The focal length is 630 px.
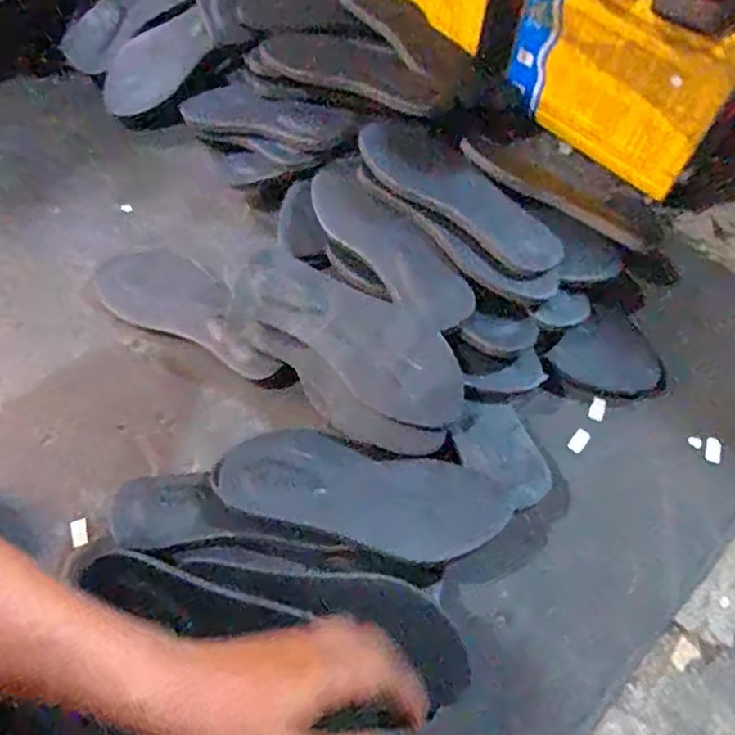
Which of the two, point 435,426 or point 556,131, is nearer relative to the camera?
point 435,426

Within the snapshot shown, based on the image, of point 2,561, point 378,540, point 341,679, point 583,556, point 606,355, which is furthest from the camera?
point 606,355

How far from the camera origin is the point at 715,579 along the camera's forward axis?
59.4 cm

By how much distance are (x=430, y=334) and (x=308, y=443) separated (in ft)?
0.50

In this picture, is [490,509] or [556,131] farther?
[556,131]

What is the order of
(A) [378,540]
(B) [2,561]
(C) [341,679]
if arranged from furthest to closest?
(A) [378,540] > (C) [341,679] > (B) [2,561]

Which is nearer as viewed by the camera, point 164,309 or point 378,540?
point 378,540

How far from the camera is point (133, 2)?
0.82m

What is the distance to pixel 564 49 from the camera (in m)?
0.73

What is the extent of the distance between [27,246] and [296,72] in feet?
1.24

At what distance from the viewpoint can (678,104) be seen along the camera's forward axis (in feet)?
2.21

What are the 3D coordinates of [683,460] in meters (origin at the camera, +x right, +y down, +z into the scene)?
(0.319, 0.094, 0.640)

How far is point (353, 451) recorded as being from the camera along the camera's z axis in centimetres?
56.7

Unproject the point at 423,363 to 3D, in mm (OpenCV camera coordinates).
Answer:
(52, -3, 591)

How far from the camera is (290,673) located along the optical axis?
34.2cm

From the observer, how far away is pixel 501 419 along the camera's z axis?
600 millimetres

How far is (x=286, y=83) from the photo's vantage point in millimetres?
755

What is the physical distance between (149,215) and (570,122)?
1.727ft

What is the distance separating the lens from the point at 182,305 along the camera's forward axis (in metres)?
0.67

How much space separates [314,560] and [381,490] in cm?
8.2

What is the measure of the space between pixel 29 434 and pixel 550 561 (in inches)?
20.30

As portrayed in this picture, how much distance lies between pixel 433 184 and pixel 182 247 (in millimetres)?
283

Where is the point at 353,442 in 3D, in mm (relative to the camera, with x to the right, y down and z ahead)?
(-13, 67, 570)
